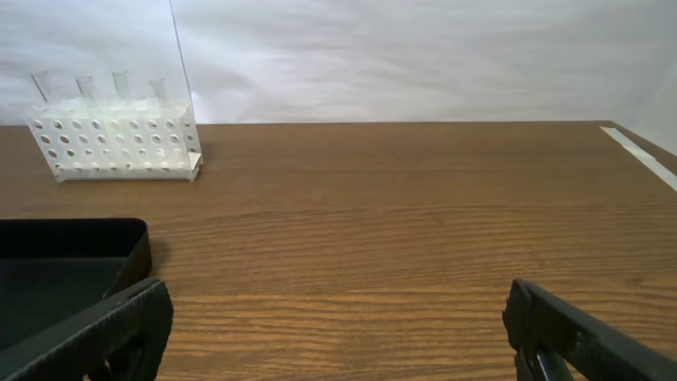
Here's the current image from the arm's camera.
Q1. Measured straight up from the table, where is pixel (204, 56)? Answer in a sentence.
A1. Pixel (204, 56) is 4.5 in above the table.

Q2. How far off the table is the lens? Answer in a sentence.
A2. The lens's height over the table is 9.8 in.

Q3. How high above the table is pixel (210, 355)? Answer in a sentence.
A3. Measured up from the table, pixel (210, 355) is at 0.0 in.

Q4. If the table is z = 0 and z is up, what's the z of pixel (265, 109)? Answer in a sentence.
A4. Relative to the table, the height of pixel (265, 109) is 1.0 in.

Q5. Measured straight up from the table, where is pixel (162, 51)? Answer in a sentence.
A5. Pixel (162, 51) is 4.8 in above the table.

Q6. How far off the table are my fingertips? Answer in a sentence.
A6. The tool tip's height over the table is 6.7 in.

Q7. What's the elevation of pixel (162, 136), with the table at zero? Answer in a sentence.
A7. Measured up from the table, pixel (162, 136) is at 2.5 in.

